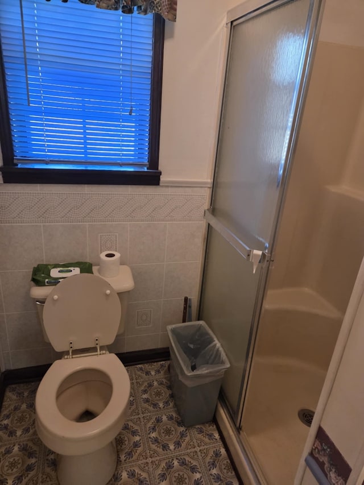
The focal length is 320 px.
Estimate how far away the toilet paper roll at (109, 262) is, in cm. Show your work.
Edges: (109, 251), (109, 277)
True size ≈ 14.0 cm
Size in the image = 277 - 251 = 26 px
Depth = focal length × true size / size in the image = 320 × 14.0 / 26 = 172.3 cm
